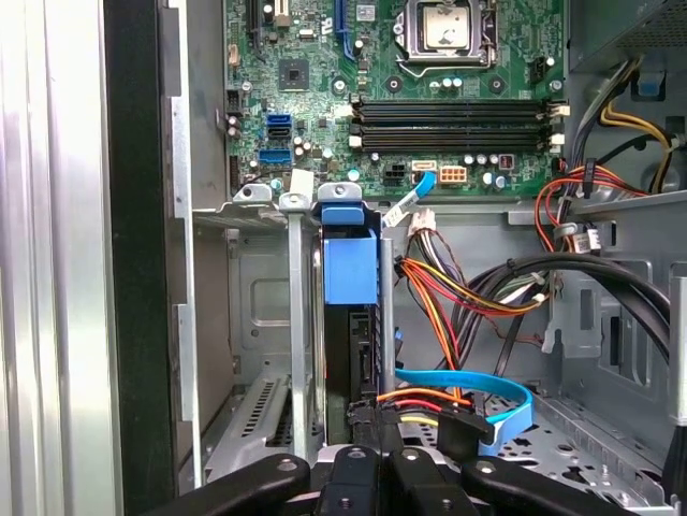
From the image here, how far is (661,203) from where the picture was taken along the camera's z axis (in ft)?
0.72

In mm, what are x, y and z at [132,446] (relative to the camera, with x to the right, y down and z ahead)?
(-77, 67, 155)

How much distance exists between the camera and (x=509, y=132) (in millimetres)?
307

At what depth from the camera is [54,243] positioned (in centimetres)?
15.2

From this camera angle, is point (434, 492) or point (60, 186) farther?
point (60, 186)

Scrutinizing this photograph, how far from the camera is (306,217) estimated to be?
0.18 m

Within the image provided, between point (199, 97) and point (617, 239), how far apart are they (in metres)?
0.27

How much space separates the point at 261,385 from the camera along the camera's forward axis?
0.31m

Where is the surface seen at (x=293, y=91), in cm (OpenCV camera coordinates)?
(-3.6, -12.5, 30.8)

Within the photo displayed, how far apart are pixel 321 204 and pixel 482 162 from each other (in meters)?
0.18

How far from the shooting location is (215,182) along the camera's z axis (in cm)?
28.1

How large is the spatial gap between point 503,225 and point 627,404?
144 mm

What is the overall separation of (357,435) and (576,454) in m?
0.16

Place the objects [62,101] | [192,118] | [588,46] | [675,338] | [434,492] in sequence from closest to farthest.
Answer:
[434,492], [62,101], [675,338], [192,118], [588,46]

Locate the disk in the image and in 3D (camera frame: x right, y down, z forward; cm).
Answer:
[349, 270], at (0.3, 0.3, 17.2)

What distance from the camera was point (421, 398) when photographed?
0.18m

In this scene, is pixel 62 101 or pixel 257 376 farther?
pixel 257 376

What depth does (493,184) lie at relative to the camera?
313 millimetres
